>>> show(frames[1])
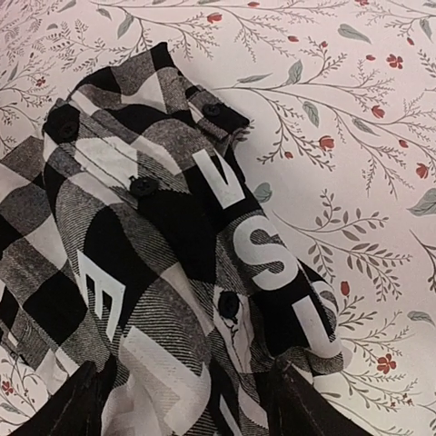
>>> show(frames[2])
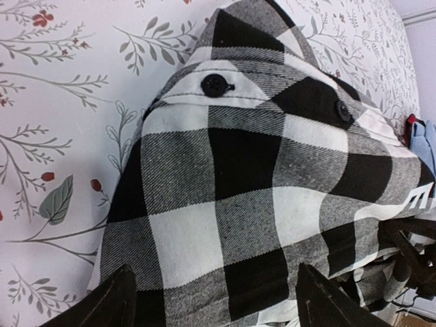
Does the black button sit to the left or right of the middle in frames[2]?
right
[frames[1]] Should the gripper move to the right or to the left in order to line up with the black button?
left
